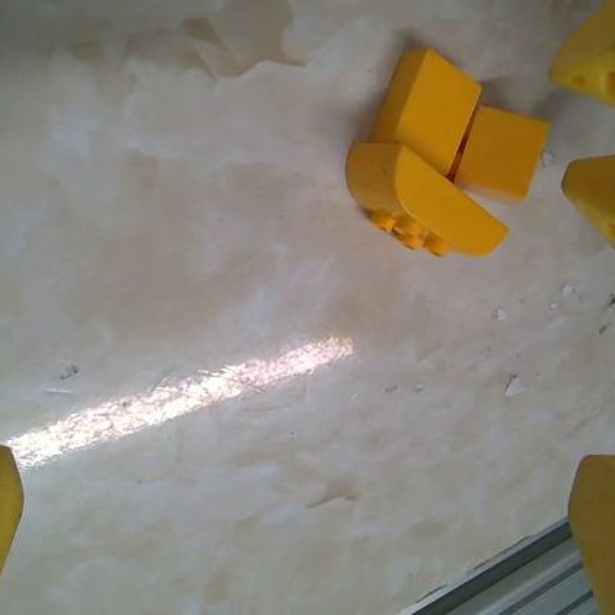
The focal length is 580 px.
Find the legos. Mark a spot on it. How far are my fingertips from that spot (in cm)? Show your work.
Where the fingertips would meet: pixel (296, 479), depth ~ 9.4 cm
Legos: pixel (440, 156), depth ~ 22.3 cm
Ahead = object depth - fingertip depth = 22.3 - 9.4 = 12.9 cm
Right of the fingertips ~ 5.7 cm
Down from the fingertips ~ -7.8 cm
Straight-line distance = sqrt(ahead**2 + right**2 + down**2) = sqrt(12.9**2 + 5.7**2 + (-7.8)**2) = 16.1 cm
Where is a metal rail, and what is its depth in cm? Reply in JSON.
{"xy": [532, 576], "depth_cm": 34.0}
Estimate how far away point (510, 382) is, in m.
0.29
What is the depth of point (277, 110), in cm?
20.5
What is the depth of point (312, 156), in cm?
21.5
